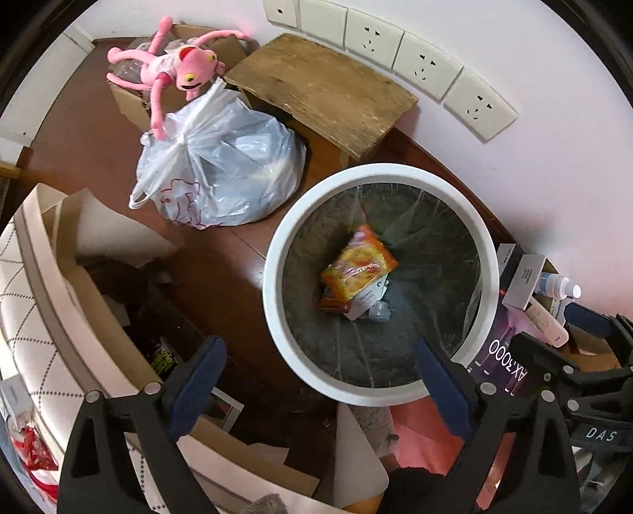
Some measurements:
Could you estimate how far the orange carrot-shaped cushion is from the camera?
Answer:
no orange carrot-shaped cushion in view
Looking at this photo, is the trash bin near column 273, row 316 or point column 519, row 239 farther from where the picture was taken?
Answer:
point column 519, row 239
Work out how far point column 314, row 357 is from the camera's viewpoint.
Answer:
about 245 mm
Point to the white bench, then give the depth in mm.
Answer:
not found
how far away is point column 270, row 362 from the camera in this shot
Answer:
about 493 mm
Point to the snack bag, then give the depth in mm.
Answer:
column 358, row 267, 381 mm
